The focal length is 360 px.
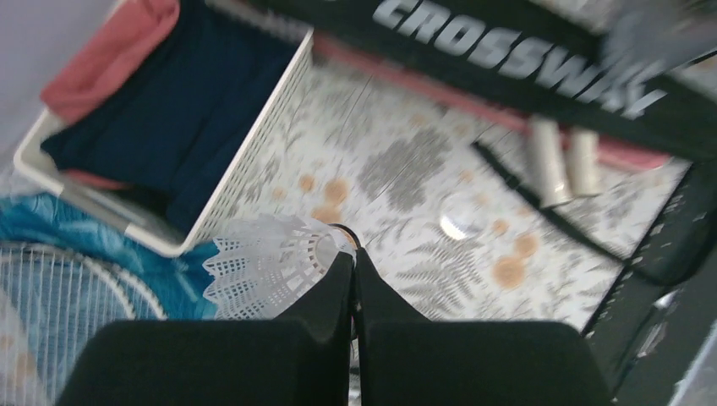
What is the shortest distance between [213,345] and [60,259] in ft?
1.50

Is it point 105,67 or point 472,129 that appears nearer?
point 105,67

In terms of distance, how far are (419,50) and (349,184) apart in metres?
0.19

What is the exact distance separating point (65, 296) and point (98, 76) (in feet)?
0.79

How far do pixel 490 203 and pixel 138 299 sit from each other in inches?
16.76

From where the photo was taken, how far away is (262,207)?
459mm

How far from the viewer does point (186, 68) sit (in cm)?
42.2

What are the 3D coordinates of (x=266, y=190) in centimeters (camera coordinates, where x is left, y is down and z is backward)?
(11.9, -2.0, -46.2)

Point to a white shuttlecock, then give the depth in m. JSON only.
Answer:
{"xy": [266, 261], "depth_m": 0.164}

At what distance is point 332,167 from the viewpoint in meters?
0.47

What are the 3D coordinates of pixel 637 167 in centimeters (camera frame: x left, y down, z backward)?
(-35.4, -5.1, -45.9)

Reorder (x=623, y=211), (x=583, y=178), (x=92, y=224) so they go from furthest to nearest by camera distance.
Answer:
1. (x=623, y=211)
2. (x=583, y=178)
3. (x=92, y=224)

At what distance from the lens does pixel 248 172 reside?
448 mm

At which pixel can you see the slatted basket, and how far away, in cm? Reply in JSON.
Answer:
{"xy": [193, 134], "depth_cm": 40.7}

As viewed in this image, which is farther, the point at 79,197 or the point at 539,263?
the point at 539,263

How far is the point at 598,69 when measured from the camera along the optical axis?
45.1 centimetres

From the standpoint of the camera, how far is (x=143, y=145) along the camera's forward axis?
0.41 m

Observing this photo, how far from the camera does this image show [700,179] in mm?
472

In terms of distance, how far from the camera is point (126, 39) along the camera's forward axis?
39.9cm
